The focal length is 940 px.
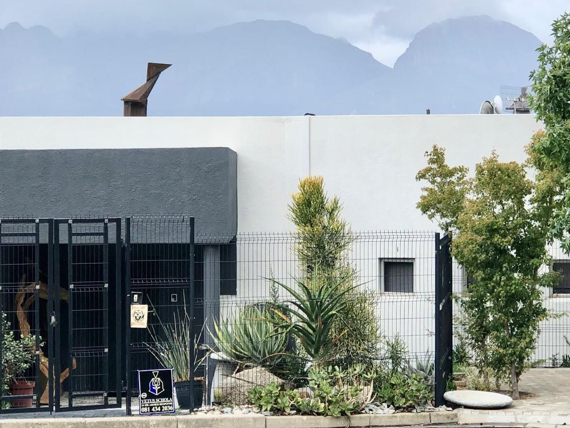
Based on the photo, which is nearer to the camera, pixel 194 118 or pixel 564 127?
pixel 564 127

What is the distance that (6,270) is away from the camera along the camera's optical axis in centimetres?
1764

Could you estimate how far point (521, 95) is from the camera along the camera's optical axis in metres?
29.9

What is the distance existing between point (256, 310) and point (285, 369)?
94cm

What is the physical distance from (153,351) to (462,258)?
187 inches

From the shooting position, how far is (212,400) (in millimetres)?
13225

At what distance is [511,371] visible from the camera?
14.4 meters

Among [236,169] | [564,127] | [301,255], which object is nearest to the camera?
[564,127]

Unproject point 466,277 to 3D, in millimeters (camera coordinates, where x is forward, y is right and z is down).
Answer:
(15779, 3073, 1069)

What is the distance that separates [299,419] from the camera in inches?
490

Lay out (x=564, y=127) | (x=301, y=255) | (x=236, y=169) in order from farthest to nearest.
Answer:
(x=236, y=169) > (x=301, y=255) > (x=564, y=127)

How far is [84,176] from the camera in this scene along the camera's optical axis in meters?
16.1

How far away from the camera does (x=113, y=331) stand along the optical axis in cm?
1896

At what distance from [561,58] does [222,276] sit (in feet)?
22.9

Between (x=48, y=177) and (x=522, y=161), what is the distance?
8.85m

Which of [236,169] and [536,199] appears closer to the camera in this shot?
[536,199]

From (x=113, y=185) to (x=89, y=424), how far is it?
16.9 ft

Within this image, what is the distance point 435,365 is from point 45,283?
27.2 ft

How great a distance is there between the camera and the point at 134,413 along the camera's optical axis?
12681 millimetres

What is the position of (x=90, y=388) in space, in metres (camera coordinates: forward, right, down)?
(16.80, -3.43, 3.07)

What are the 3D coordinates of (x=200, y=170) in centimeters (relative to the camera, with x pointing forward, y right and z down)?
(1625, -145, -75)

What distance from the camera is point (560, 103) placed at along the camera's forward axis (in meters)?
12.8
